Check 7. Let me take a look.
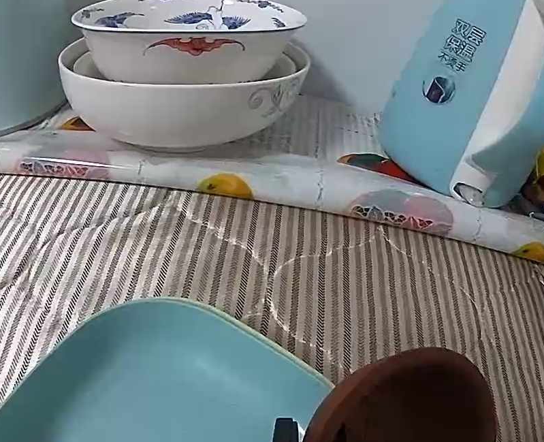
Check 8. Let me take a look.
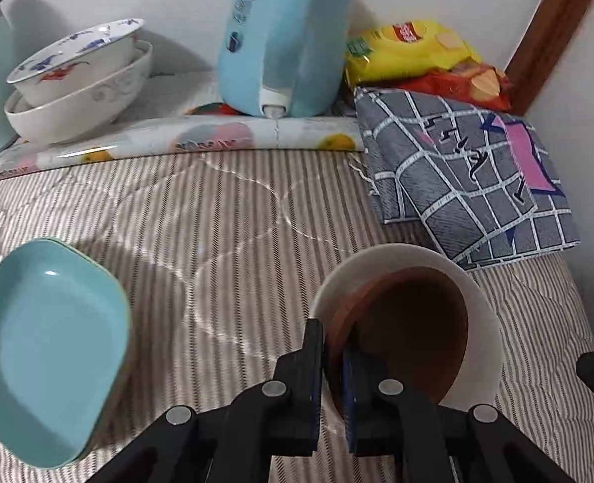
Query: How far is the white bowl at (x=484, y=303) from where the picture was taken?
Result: about 6.4in
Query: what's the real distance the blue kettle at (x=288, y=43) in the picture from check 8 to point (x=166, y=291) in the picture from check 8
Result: about 7.9in
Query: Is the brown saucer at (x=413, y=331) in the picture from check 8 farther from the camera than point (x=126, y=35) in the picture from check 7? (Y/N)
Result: N
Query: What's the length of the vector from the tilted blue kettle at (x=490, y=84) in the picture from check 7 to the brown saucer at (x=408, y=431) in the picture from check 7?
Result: about 10.0in
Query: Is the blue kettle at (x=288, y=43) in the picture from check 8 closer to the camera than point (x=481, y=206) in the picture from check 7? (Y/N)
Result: Y
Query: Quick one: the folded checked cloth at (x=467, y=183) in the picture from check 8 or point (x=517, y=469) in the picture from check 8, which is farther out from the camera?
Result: the folded checked cloth at (x=467, y=183) in the picture from check 8
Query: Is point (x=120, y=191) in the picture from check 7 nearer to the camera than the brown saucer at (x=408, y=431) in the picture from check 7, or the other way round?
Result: the brown saucer at (x=408, y=431) in the picture from check 7
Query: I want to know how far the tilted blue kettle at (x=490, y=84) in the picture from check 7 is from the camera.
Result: about 10.4in
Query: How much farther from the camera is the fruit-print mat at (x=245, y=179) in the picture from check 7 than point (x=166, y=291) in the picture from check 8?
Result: 3.0in
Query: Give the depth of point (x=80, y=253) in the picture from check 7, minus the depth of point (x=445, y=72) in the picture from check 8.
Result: -2.5in
